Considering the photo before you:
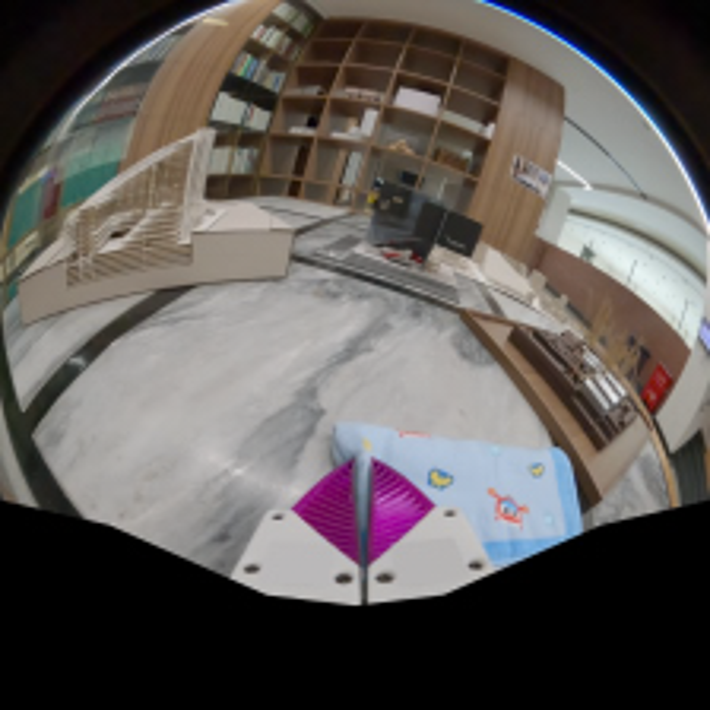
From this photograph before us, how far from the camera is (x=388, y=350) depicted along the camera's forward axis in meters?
0.354

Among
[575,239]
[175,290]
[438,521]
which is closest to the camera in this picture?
[438,521]

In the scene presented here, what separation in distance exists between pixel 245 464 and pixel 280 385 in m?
0.092

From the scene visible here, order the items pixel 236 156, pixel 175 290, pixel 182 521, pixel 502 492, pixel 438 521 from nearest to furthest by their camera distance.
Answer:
1. pixel 438 521
2. pixel 182 521
3. pixel 502 492
4. pixel 175 290
5. pixel 236 156

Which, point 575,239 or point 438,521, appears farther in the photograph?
point 575,239

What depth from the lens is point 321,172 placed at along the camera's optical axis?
2919mm

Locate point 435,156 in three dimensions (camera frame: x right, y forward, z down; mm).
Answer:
(926, 2492, -2276)

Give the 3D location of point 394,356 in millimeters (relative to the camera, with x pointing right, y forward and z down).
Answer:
(49, 347, 3)

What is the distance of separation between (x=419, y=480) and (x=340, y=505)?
0.376 feet

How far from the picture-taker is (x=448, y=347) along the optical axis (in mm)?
405

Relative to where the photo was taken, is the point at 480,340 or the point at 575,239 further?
the point at 575,239

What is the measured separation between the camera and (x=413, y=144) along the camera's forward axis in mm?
2757

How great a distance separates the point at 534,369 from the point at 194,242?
58.6 centimetres

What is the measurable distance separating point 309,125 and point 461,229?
362.7 cm

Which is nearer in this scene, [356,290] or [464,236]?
[356,290]

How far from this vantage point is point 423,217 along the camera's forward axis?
22.99 inches

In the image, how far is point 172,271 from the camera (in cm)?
32.9

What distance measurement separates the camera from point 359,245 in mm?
756

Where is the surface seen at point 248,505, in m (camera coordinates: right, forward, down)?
(-0.071, 0.155, 0.101)

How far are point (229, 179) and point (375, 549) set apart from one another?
3020 mm

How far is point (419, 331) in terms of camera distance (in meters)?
0.420

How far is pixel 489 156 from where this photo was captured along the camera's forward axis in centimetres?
185.6

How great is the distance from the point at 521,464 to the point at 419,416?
0.119 metres
